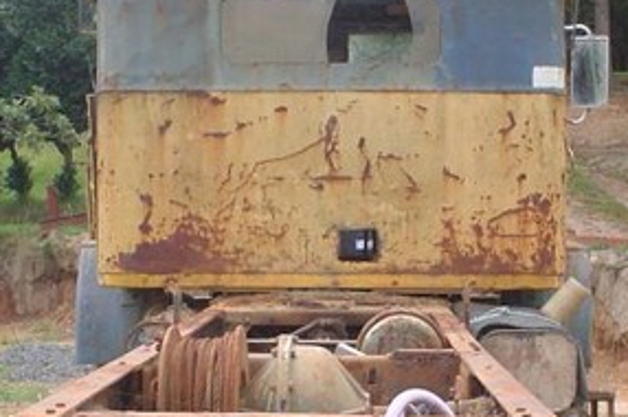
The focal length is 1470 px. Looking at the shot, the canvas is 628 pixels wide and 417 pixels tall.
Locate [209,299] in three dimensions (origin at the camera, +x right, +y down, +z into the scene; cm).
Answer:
(-43, 38, 609)

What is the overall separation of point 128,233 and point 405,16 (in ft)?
4.84

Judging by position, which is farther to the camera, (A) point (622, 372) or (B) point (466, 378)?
(A) point (622, 372)

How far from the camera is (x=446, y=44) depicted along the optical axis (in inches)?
239

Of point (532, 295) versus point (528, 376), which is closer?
point (528, 376)

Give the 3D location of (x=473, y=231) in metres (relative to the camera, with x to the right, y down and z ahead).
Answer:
(0.65, 0.09, 5.94)

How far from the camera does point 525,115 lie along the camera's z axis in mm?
5993

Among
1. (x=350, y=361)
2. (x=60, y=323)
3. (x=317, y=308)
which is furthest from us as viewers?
(x=60, y=323)

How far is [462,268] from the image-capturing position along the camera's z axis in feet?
19.5

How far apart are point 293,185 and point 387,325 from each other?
113 cm

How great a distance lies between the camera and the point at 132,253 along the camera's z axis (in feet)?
19.5

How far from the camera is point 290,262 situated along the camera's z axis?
19.6 feet

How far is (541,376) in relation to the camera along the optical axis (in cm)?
489

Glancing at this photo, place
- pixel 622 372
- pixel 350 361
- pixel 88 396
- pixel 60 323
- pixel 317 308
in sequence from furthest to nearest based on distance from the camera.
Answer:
1. pixel 60 323
2. pixel 622 372
3. pixel 317 308
4. pixel 350 361
5. pixel 88 396

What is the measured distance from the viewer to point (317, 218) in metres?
5.98

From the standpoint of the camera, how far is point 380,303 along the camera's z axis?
18.9 feet

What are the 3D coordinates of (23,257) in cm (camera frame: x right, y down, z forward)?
(-429, 73, 2175)

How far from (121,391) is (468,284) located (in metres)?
1.98

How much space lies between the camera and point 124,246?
5.94 metres

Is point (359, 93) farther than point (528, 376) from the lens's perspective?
Yes

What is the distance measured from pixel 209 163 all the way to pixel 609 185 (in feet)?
60.3

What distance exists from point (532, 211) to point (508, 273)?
267 millimetres

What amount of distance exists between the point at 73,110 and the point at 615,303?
13.3m
